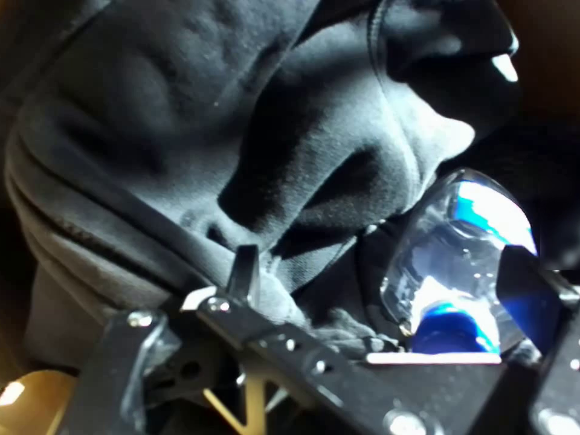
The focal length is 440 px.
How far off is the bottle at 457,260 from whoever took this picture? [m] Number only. 0.207
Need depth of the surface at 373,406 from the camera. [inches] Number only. 2.9
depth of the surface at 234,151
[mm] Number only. 208
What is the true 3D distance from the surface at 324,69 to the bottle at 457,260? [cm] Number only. 10.8
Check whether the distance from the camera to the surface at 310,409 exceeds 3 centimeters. Yes.
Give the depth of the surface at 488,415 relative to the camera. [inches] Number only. 3.2
